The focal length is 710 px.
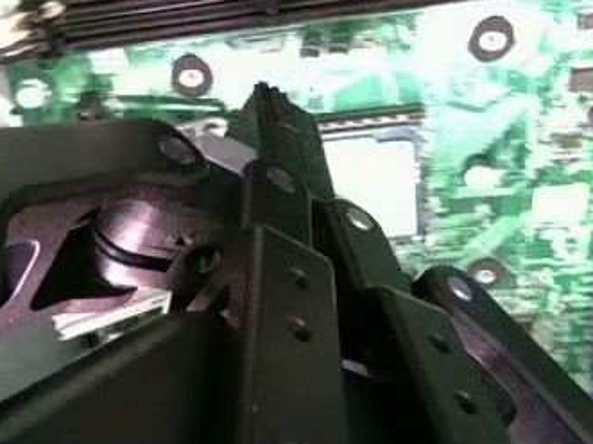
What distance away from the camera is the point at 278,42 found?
0.576 feet

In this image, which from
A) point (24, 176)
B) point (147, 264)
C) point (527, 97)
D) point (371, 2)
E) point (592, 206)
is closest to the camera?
point (24, 176)

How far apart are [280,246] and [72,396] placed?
0.039 m

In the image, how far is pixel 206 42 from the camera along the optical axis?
0.575 ft

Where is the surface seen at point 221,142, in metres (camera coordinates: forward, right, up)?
(0.143, -0.015, 0.016)

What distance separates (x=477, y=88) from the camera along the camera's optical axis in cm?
18.4

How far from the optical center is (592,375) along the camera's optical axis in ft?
0.795

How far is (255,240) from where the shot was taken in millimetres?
99

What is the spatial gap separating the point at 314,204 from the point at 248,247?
0.037m

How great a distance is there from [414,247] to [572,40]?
0.071 m

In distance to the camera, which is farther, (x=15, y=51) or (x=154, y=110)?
(x=154, y=110)

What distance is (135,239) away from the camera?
0.370 feet

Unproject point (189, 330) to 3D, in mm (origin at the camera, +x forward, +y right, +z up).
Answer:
(87, -13, -13)

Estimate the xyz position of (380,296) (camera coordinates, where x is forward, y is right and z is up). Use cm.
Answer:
(10.6, 1.2, -1.1)

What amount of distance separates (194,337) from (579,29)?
134 mm

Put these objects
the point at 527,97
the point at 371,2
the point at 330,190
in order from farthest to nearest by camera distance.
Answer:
the point at 527,97, the point at 371,2, the point at 330,190

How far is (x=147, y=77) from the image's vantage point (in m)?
0.181

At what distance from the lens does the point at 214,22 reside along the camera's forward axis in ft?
0.551

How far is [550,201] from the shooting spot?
0.670ft

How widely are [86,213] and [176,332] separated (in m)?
0.032

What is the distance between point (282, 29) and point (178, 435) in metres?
0.123

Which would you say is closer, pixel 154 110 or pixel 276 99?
pixel 276 99
